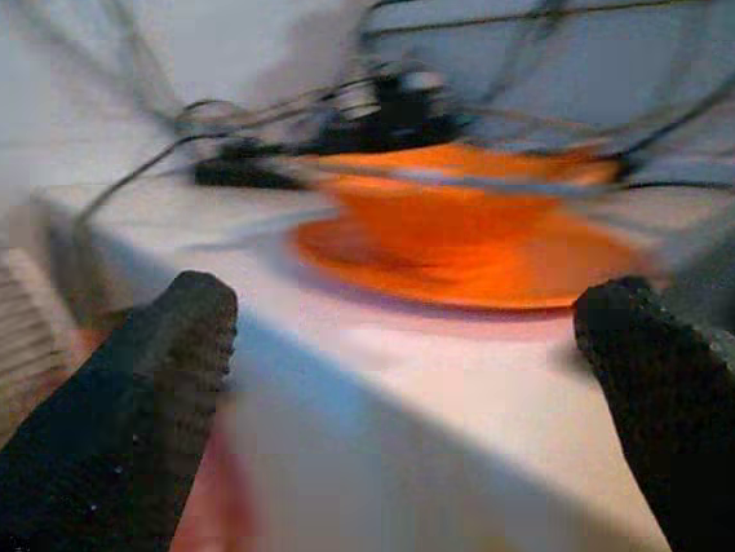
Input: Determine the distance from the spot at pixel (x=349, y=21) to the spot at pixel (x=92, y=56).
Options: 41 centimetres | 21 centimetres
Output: 41 centimetres
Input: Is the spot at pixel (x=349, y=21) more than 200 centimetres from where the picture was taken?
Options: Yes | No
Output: No
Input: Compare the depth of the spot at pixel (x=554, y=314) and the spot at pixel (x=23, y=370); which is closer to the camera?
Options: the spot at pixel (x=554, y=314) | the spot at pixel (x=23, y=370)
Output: the spot at pixel (x=554, y=314)
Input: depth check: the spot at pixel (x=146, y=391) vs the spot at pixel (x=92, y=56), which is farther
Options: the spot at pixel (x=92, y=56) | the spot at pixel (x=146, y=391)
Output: the spot at pixel (x=92, y=56)
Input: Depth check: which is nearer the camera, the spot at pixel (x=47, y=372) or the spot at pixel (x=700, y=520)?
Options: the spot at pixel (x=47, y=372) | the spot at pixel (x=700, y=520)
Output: the spot at pixel (x=700, y=520)
